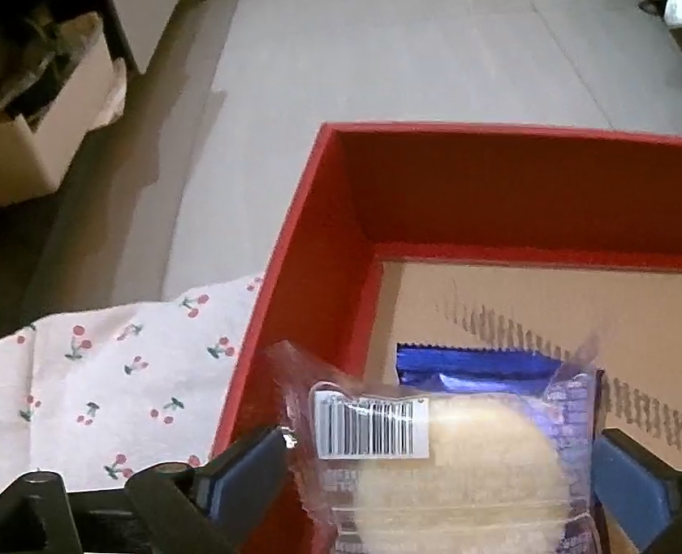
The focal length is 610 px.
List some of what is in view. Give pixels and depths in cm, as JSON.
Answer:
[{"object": "blue wrapper", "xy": [485, 365], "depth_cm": 21.8}, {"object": "pale round cake", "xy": [444, 499], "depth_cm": 11.5}, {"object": "red box", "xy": [639, 174], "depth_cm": 22.3}]

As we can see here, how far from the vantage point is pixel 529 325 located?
24.6 centimetres

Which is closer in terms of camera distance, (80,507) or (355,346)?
(80,507)

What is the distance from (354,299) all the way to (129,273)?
0.55 meters

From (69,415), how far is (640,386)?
247mm

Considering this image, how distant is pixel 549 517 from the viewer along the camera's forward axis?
11.1 centimetres

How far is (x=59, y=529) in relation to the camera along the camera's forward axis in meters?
0.08

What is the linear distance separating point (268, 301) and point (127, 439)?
4.21 inches

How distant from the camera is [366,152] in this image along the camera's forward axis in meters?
0.25

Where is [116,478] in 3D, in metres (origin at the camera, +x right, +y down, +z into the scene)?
(-0.096, 0.081, 0.232)

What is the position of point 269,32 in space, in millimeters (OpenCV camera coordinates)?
(-152, -477, 1125)

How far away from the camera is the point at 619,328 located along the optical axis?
0.24 meters

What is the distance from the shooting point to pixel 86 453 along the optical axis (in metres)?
0.24

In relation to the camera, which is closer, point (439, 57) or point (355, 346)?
point (355, 346)

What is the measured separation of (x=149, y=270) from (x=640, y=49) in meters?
0.85

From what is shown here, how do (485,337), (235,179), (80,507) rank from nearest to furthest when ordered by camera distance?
(80,507) → (485,337) → (235,179)

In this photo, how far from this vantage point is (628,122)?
77.3 centimetres

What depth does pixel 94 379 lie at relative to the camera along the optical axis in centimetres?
26.4
